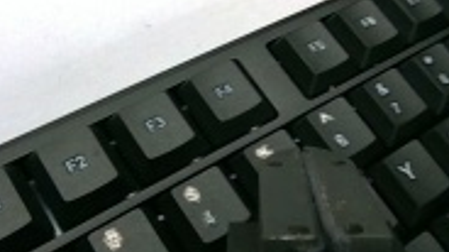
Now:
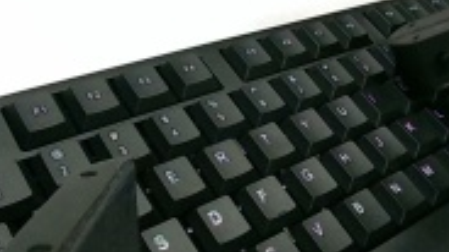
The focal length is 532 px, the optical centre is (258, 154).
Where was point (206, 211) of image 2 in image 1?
out of view
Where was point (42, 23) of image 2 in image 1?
[1, 8]
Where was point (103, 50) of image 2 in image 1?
[94, 45]
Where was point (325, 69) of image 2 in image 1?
[430, 65]
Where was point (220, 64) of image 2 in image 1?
[271, 73]
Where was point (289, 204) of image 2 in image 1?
out of view
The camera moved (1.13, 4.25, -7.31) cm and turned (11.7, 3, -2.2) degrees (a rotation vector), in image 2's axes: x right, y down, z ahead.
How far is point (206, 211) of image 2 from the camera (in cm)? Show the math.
In image 1: out of view, so can't triangulate
Depth ≈ 16.3 cm
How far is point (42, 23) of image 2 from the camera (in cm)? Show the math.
In image 1: (1, 8)
Lens distortion: small
Corrected for the turn = (1, 8) rotated by (-11.7, -3, 2.2) degrees = (-20, 108)
Disparity in y = 108 - 23 = 85 px
Pixels from centre = 108 - 154 = -46 px
Depth = (focal length · move down - pixels from centre · move ahead) / disparity = (532 · 4.25 - (-46) · (-7.31)) / 85 = (2261 - 336.26) / 85 = 1924.74 / 85 = 22.6 cm
